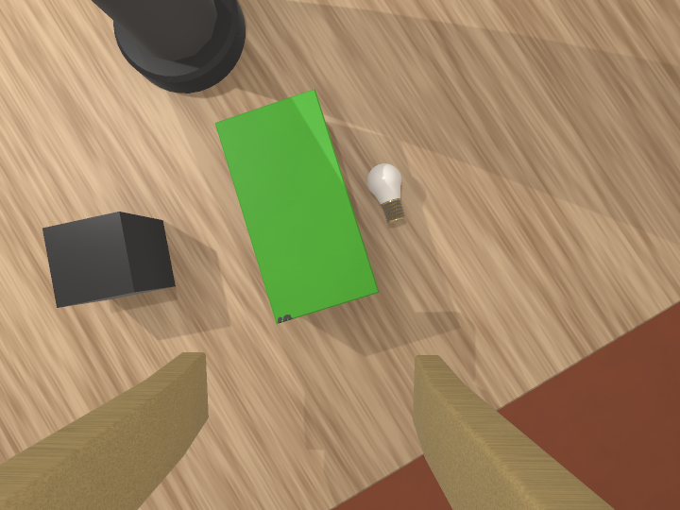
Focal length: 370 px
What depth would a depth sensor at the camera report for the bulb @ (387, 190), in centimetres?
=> Roughly 24.8 cm.
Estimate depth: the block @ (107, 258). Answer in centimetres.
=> The camera is 22.7 cm from the block @ (107, 258).
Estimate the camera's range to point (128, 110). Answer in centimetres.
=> I'd estimate 28.0 cm.
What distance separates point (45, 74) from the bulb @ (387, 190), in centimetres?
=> Best guess: 27.5 cm.
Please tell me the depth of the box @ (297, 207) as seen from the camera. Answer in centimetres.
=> Approximately 22.0 cm.
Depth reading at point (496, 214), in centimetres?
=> Estimated at 26.4 cm.
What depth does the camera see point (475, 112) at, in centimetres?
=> Approximately 26.5 cm.
